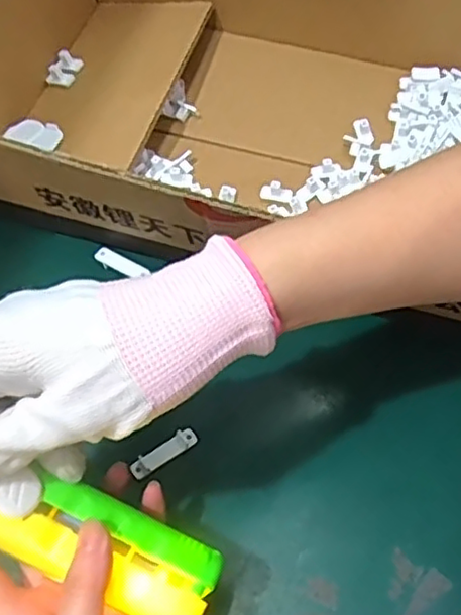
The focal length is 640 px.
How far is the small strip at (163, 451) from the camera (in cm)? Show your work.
Endpoints: (131, 474), (194, 432)
True span ≈ 4.0 cm
Span in the image = sqrt((194 - 131)^2 + (474 - 432)^2) = 76 px
Distance = focal length * true span / span in the image = 640 * 4.0 / 76 = 33.7 cm
